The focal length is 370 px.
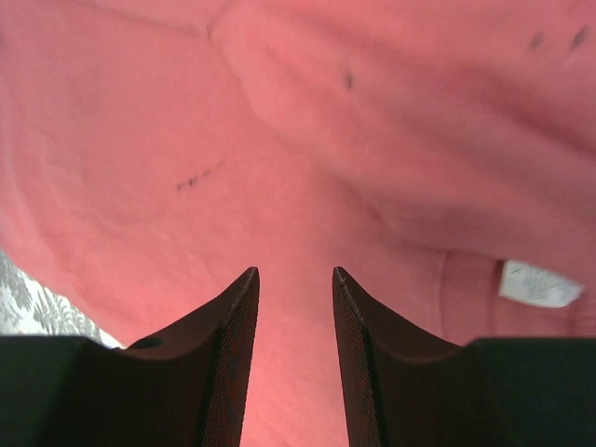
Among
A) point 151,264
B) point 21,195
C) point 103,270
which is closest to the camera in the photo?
point 151,264

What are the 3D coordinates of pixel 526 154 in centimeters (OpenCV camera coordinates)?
(9.2, -2.9, 14.5)

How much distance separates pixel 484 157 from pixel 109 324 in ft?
1.16

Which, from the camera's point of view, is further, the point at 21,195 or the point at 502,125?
the point at 21,195

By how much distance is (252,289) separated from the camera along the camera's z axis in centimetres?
12.3

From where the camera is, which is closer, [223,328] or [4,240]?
[223,328]

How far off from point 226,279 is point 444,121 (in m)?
0.17

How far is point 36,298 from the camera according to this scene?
43.3 cm

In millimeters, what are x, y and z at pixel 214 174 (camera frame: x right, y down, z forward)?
(-53, -33, 231)

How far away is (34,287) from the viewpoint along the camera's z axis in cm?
42.9

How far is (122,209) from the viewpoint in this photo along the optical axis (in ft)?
0.97

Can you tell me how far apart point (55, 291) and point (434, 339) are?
0.44m

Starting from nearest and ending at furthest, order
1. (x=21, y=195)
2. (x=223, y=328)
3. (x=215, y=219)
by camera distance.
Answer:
(x=223, y=328), (x=215, y=219), (x=21, y=195)

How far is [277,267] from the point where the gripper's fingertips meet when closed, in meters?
0.07

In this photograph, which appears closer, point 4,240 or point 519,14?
point 519,14

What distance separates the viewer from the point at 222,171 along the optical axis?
22.7 cm

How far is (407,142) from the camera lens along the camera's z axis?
168 mm

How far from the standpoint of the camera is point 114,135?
27.6 centimetres

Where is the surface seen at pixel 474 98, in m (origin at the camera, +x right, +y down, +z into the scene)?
(0.073, -0.054, 0.150)

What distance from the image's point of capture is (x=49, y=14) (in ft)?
0.94

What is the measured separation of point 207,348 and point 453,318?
5.61 inches

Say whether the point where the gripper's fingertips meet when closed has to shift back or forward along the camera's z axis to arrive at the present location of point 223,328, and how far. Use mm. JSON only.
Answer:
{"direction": "back", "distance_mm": 65}

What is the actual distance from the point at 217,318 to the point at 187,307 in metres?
0.20

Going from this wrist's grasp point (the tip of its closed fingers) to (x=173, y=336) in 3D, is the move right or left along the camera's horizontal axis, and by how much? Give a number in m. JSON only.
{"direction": "left", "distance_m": 0.025}

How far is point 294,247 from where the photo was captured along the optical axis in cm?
21.3

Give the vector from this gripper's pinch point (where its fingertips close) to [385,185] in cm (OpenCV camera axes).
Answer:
(4.3, -3.9, 2.5)

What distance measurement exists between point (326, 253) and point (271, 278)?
0.04 metres
